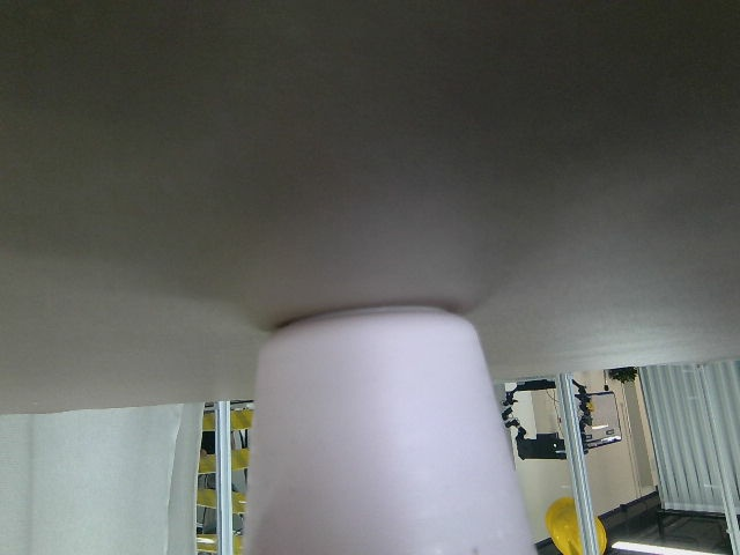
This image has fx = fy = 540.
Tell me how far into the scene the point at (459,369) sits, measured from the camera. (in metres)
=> 0.109
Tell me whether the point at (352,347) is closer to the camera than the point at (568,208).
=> no
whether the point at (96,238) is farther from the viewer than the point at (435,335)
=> no
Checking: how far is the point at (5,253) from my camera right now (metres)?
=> 0.068
